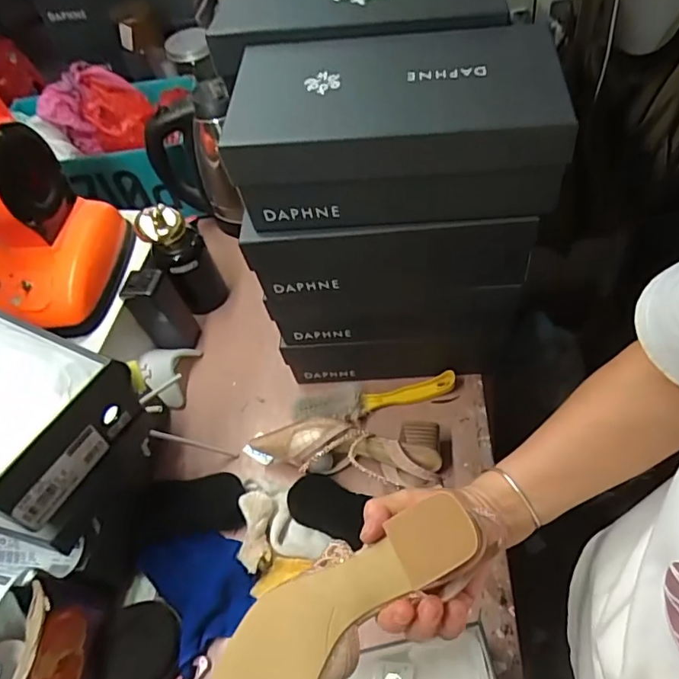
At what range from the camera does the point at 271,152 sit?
0.473 m

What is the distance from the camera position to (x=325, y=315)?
2.111 feet

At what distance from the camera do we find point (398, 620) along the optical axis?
0.317 m

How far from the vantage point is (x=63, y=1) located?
108.5cm

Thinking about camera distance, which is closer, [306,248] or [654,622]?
[654,622]

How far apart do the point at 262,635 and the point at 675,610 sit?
0.843 feet

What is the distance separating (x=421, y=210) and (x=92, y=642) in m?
0.572

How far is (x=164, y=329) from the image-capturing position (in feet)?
2.630

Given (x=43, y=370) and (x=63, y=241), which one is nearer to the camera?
(x=43, y=370)

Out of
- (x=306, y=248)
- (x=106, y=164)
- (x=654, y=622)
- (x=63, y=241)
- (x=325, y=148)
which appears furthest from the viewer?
(x=106, y=164)

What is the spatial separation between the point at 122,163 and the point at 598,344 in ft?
3.348

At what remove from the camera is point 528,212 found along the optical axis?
50.0 cm

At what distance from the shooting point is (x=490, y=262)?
22.10 inches

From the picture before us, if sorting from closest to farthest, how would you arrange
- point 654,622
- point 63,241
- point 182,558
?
point 654,622
point 182,558
point 63,241

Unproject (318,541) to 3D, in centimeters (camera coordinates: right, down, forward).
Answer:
(-2.3, 24.3, 61.5)

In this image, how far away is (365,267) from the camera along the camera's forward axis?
57.1cm

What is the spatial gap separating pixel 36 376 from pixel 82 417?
9.4 centimetres

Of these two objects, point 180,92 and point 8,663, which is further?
point 180,92

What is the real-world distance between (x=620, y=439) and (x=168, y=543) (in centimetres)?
52.7

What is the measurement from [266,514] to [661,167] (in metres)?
0.837

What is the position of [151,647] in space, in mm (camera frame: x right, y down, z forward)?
(-206, 342, 575)

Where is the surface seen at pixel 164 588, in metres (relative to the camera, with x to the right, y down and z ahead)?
(-0.204, 0.295, 0.618)

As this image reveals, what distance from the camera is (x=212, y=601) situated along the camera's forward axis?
0.587m
